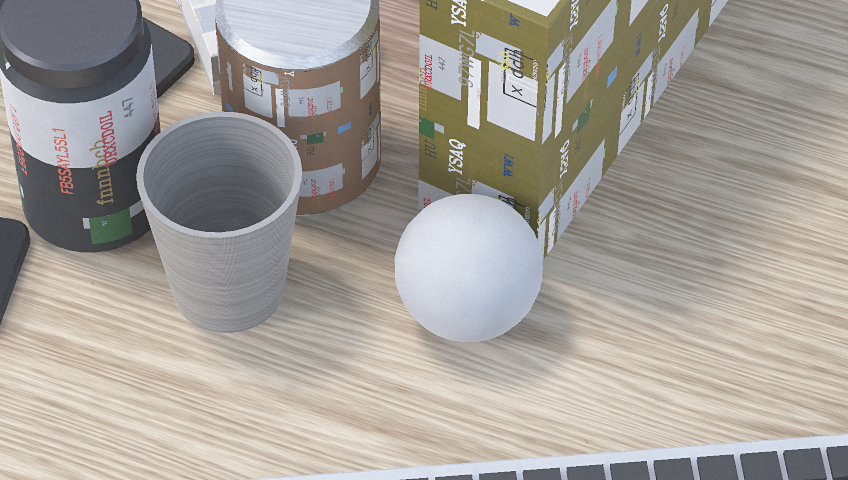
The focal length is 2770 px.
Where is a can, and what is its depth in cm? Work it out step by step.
Pixel: (309, 86)
Opposite edges: (222, 108), (380, 108)
Size in pixels = 380 − 222 = 158 px
Real size ≈ 7.3 cm
Distance = focal length × real size / size in pixels = 2770 × 7.3 / 158 = 128.0 cm
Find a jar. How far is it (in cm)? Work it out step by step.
Pixel: (79, 116)
Opposite edges: (9, 130), (158, 115)
Size in pixels = √((158 − 9)² + (130 − 115)²) = 150 px
Real size ≈ 6.7 cm
Distance = focal length × real size / size in pixels = 2770 × 6.7 / 150 = 123.7 cm
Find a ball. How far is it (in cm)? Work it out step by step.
Pixel: (468, 267)
Opposite edges: (395, 268), (542, 268)
Size in pixels = 542 − 395 = 147 px
Real size ≈ 6.5 cm
Distance = focal length × real size / size in pixels = 2770 × 6.5 / 147 = 122.5 cm
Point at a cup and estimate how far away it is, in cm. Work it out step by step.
Pixel: (222, 195)
Opposite edges: (199, 114), (267, 318)
Size in pixels = √((267 − 199)² + (318 − 114)²) = 215 px
Real size ≈ 10.0 cm
Distance = focal length × real size / size in pixels = 2770 × 10.0 / 215 = 128.8 cm
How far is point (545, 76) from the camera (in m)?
1.179
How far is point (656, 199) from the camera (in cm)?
131.2
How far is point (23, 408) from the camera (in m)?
1.234
